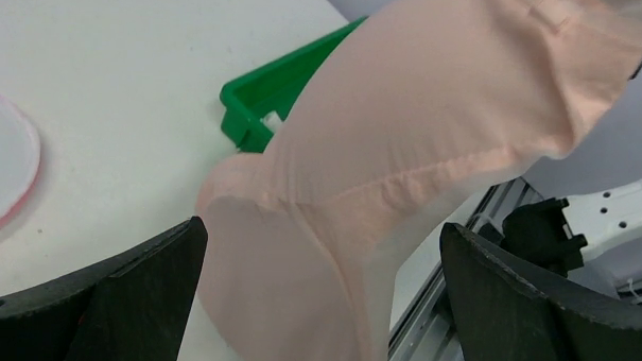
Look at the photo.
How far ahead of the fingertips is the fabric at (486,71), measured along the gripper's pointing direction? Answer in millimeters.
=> Around 21 mm to go.
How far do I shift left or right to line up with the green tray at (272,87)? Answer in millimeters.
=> From here, 83 mm to the left.
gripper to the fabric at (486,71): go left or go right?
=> Hmm, right.
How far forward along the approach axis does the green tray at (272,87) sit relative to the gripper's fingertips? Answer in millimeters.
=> Approximately 346 mm.
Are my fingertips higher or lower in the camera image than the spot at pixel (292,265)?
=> In the camera image, the fingertips appear higher than the spot at pixel (292,265).
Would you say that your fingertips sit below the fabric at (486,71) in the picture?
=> Yes.
